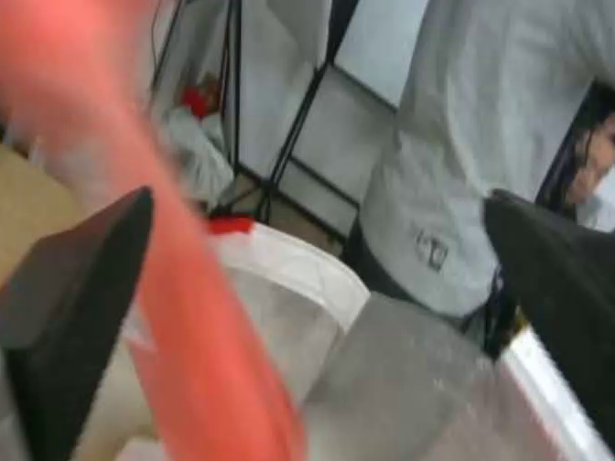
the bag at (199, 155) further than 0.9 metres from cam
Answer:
yes
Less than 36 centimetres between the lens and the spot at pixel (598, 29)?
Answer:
no
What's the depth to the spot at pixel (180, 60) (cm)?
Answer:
197.4 centimetres
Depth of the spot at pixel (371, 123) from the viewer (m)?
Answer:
2.774 metres
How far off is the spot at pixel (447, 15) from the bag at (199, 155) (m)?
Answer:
1.293 metres
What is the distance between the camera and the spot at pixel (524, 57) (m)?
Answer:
0.757 metres
